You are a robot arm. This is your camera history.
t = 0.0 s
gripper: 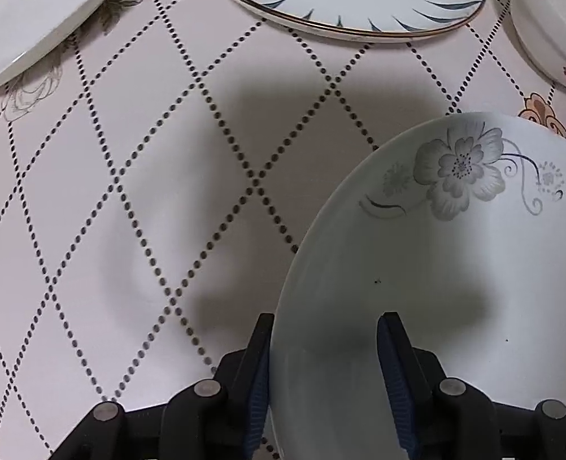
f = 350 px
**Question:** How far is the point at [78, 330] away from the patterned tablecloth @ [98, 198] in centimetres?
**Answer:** 6.1 cm

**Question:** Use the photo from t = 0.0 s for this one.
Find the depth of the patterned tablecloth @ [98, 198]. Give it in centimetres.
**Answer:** 14.4 cm

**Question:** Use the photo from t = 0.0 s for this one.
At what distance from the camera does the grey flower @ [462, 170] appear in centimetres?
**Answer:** 11.7 cm

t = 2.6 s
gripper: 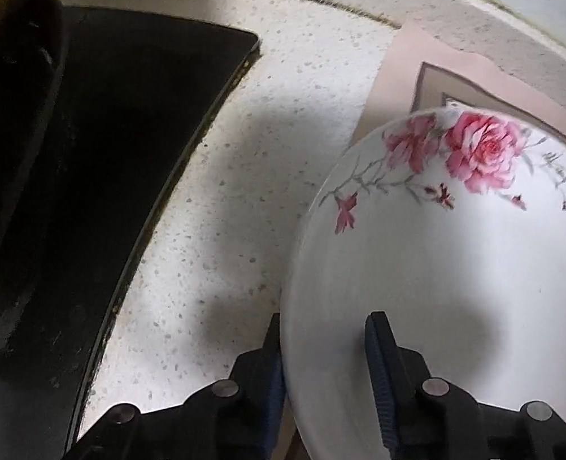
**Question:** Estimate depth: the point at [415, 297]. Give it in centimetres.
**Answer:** 14.2 cm

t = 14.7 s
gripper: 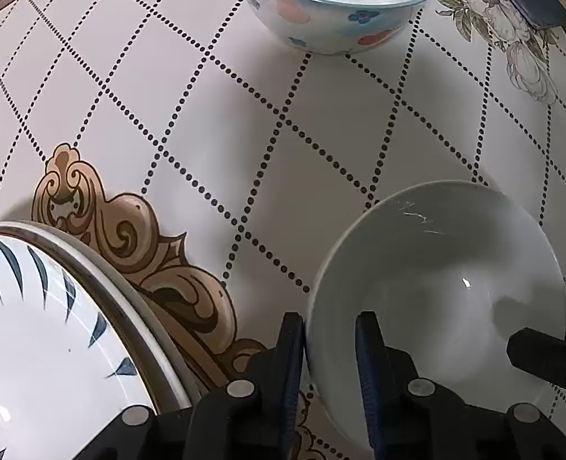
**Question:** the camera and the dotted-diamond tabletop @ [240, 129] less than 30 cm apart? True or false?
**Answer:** True

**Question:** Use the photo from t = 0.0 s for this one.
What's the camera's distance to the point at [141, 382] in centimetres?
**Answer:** 13.1 cm

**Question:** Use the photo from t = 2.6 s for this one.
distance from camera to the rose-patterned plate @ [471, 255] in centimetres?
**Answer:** 14.8 cm

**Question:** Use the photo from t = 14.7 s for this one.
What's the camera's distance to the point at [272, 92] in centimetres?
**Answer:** 17.9 cm

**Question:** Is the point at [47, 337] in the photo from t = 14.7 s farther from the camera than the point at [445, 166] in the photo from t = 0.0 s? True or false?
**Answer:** True

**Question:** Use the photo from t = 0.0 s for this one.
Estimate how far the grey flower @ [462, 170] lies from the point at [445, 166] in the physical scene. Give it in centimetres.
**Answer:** 0.9 cm

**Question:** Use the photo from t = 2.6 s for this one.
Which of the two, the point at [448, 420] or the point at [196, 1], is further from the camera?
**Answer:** The point at [196, 1]

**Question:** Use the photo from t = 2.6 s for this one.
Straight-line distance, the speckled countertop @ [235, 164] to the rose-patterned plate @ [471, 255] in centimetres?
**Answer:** 12.8 cm

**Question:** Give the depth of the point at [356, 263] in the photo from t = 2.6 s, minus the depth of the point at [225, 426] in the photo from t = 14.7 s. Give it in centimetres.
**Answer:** 7.0 cm

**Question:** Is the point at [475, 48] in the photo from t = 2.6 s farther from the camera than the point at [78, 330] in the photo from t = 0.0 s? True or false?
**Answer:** True

